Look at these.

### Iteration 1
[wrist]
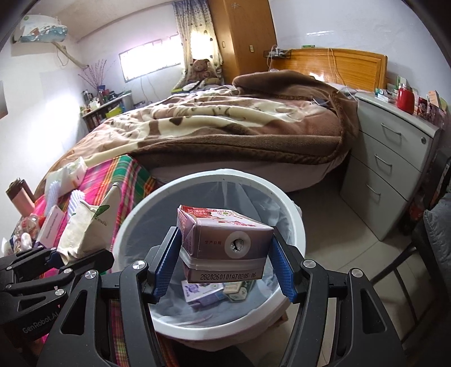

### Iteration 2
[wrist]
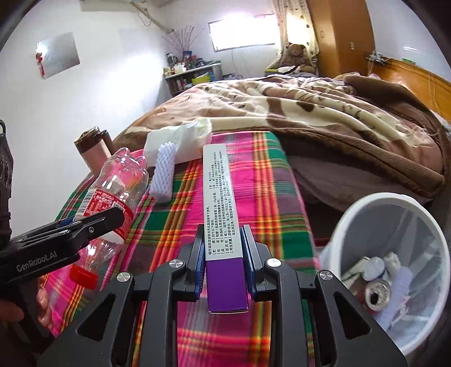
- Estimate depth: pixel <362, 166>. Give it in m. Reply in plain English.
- Maybe 0.35 meters.
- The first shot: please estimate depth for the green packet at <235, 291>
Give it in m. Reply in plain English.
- Estimated at 0.23 meters.
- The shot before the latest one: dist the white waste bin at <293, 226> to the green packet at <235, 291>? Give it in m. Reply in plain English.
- My estimate is 0.14 meters.
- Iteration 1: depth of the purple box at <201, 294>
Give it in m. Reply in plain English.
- Estimated at 0.25 meters.
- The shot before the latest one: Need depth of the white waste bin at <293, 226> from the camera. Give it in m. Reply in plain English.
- Its depth is about 0.18 meters.
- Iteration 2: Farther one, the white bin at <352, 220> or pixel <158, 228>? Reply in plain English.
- Pixel <158, 228> is deeper.
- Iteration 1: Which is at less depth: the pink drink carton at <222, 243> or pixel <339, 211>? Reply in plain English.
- It looks like the pink drink carton at <222, 243> is nearer.
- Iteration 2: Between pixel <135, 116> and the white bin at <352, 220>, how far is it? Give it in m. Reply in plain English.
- Best guess: 1.92 meters.
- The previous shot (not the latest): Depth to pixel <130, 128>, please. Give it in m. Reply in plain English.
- It's about 0.86 meters away.
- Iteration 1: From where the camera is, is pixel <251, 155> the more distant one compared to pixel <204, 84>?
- no
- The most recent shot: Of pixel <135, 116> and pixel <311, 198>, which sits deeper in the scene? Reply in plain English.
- Pixel <135, 116> is further.
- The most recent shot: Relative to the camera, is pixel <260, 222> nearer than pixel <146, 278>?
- no
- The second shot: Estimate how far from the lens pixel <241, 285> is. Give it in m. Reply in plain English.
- The camera is 0.08 meters from pixel <241, 285>.
